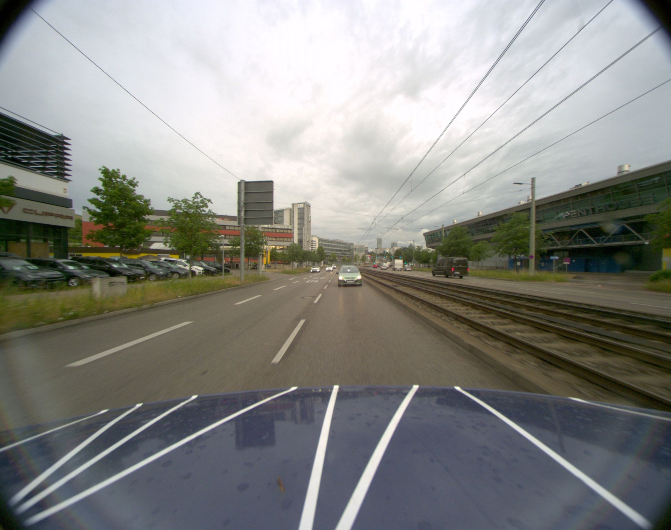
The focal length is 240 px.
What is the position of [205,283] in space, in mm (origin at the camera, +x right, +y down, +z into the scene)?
(-8850, 1084, 15935)

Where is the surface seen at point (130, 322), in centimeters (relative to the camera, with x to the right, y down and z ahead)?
(-666, 177, 759)

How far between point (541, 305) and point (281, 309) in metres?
9.91

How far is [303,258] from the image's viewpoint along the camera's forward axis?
47438 millimetres

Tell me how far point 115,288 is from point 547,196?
6596cm

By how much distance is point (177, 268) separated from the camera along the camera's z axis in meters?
22.4

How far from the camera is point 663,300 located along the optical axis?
11.6 meters

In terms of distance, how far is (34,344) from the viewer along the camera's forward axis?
219 inches

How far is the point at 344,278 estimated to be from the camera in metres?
17.8

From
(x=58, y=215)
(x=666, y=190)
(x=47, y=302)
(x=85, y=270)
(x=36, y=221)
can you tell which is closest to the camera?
(x=47, y=302)

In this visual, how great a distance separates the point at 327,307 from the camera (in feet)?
30.6

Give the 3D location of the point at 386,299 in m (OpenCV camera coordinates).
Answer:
(2.28, 1.46, 10.85)

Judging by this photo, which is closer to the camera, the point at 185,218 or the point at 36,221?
the point at 185,218

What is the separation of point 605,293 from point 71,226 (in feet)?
143

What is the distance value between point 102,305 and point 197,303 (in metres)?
3.68

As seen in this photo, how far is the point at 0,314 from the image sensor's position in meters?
6.01

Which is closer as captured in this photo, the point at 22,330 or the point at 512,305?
the point at 22,330

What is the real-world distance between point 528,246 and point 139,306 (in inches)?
1538

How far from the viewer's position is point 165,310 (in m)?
9.52

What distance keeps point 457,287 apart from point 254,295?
13007 mm

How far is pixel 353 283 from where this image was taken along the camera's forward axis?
17662 mm

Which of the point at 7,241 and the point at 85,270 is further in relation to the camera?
the point at 7,241

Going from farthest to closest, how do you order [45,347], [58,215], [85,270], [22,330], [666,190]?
[666,190], [58,215], [85,270], [22,330], [45,347]
